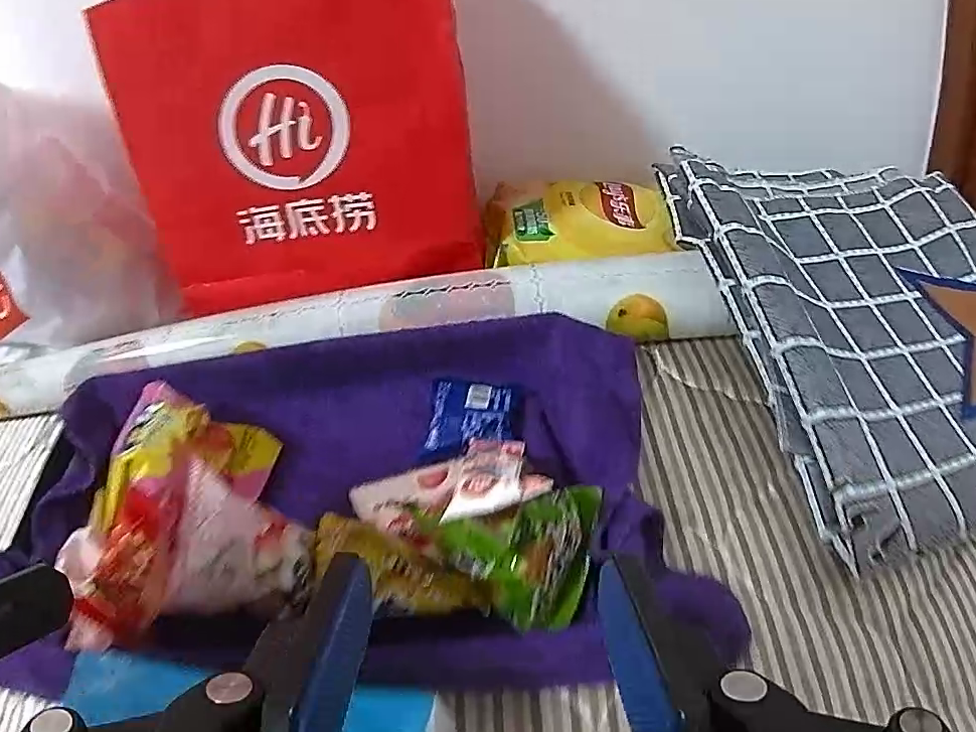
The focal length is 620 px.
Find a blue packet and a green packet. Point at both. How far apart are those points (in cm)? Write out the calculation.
Blue packet: pixel (470, 409), depth: about 34.1 cm
Green packet: pixel (525, 550), depth: about 23.2 cm
Gap in the image plane: about 5.9 cm
Depth gap = 34.1 - 23.2 = 10.9 cm
Straight-line distance = sqrt(gap in the image plane^2 + depth gap^2) = sqrt(5.9^2 + 10.9^2) = 12.4 cm
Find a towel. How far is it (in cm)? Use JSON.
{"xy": [928, 409], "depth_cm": 29.4}
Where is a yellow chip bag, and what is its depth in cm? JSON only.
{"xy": [564, 218], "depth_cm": 43.5}
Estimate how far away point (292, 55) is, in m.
0.305
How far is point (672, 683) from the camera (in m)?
0.078
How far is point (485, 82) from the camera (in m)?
0.440
